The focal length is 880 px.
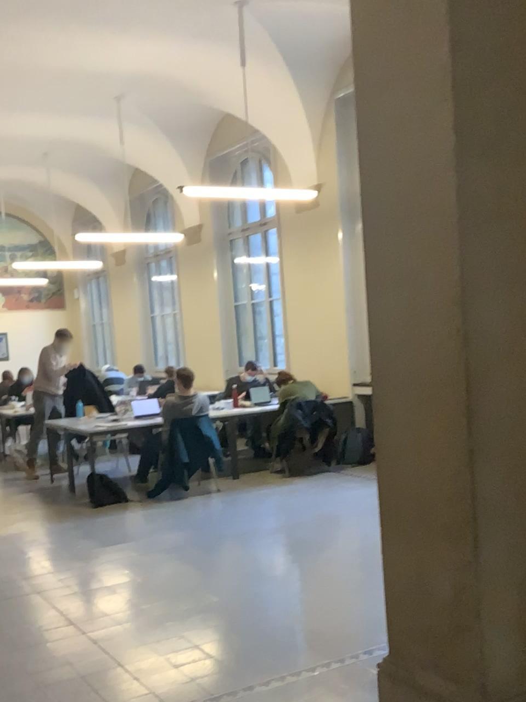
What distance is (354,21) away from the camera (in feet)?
10.8

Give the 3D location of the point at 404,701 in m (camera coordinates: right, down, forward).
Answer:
(0.52, 1.29, 3.17)

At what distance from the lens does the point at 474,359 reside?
113 inches

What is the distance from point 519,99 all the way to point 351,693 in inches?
93.9

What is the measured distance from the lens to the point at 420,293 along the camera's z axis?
9.96ft

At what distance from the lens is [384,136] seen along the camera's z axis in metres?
3.17

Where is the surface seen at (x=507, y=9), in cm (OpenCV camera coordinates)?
(79, -110, 288)

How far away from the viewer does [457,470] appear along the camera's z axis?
3.01 m

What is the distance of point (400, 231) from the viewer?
3.06m

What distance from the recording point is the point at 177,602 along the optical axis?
16.0 ft

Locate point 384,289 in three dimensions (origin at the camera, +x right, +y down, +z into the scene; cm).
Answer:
(43, -22, 315)

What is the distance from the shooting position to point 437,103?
2.91 meters

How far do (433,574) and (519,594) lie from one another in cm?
32

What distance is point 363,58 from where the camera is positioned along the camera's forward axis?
10.8ft

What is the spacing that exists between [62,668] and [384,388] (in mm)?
2079
